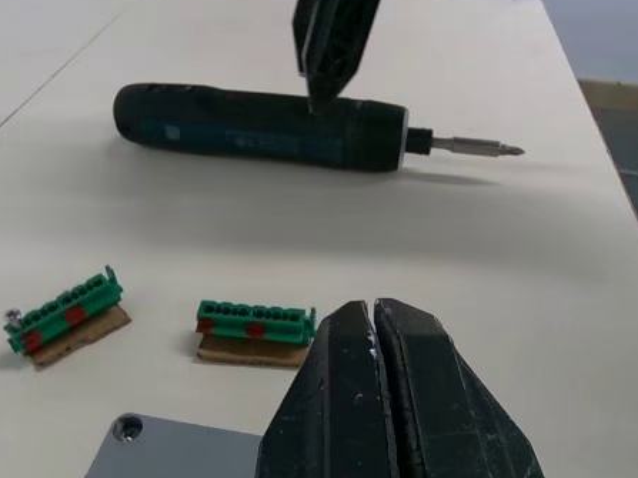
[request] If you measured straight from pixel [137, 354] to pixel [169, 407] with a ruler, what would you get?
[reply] approx. 0.030 meters
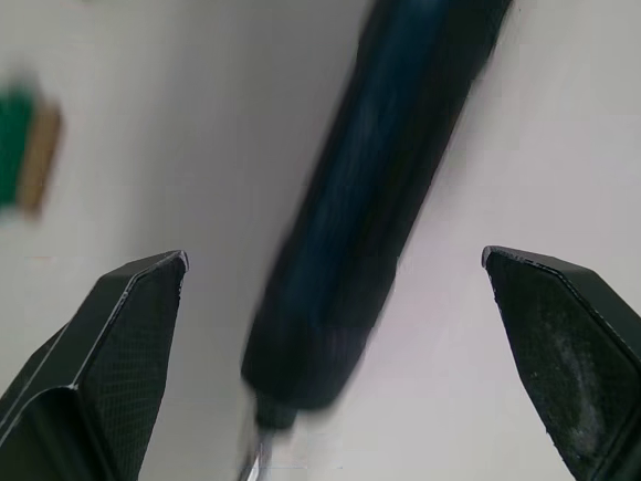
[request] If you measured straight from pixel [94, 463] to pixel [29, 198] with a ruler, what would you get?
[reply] approx. 0.133 meters
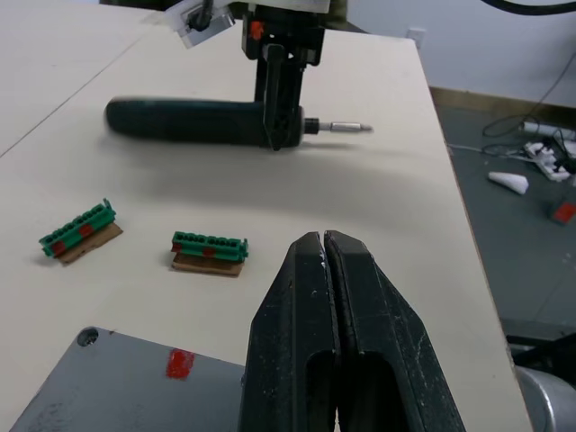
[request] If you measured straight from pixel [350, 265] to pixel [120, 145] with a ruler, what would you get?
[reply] approx. 0.287 meters
